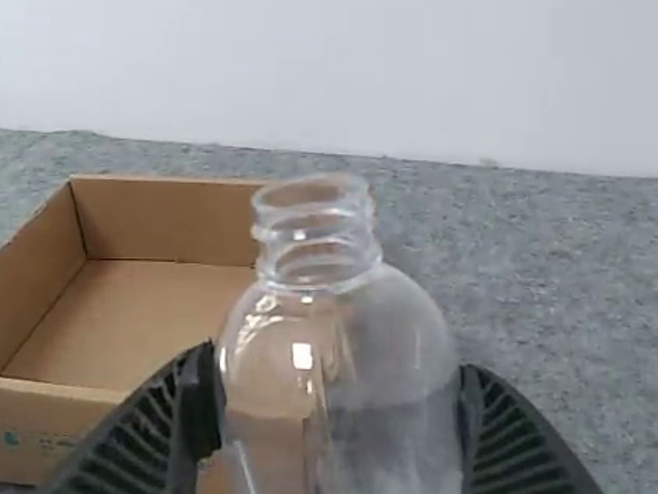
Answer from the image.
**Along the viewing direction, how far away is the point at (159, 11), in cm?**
44.7

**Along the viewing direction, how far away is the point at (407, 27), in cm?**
41.1

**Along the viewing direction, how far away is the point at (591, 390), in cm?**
27.5

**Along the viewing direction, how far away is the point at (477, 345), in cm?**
29.9

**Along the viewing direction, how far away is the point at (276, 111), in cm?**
46.7

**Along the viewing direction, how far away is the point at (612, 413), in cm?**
26.6

